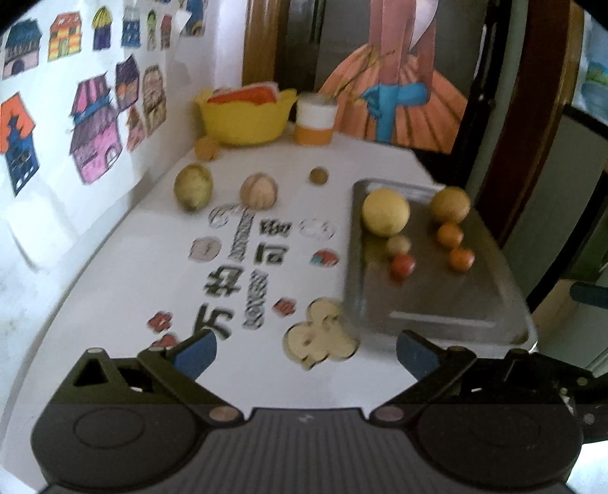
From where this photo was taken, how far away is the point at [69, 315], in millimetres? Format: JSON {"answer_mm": 191}
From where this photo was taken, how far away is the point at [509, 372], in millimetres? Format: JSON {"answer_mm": 69}
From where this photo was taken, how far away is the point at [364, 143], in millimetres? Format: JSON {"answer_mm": 612}
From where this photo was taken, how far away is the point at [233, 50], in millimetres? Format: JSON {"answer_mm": 510}
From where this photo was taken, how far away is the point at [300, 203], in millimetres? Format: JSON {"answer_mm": 375}
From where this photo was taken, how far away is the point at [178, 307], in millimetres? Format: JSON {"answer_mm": 225}
